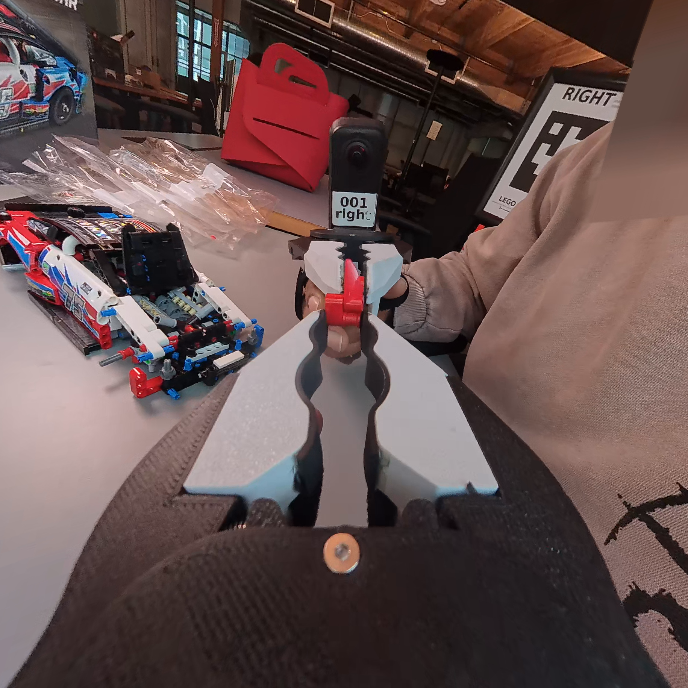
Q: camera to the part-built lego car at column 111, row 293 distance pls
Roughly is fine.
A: 23 cm
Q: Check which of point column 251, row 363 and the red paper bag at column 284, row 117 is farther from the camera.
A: the red paper bag at column 284, row 117
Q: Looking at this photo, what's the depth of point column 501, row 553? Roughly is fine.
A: 5 cm
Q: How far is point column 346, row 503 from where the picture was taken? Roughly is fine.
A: 20 cm
